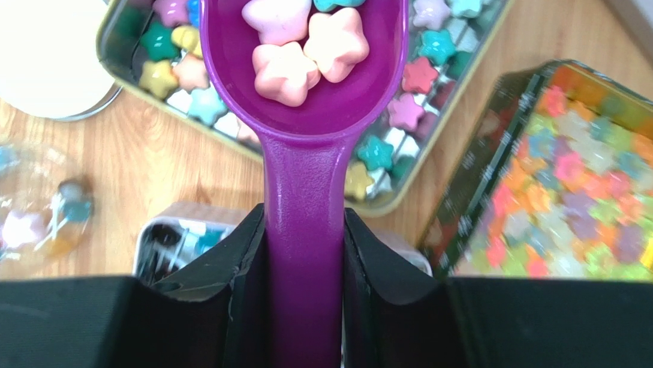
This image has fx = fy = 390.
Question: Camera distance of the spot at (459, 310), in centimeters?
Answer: 3.4 centimeters.

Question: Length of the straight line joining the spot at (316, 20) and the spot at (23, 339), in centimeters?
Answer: 10.8 centimeters.

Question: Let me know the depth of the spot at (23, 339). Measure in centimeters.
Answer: 3.1 centimeters.

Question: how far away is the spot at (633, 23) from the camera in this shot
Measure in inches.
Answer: 10.6 inches.

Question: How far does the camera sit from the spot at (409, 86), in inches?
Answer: 9.8 inches.

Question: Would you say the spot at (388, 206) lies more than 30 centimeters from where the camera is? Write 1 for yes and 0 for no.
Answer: 0

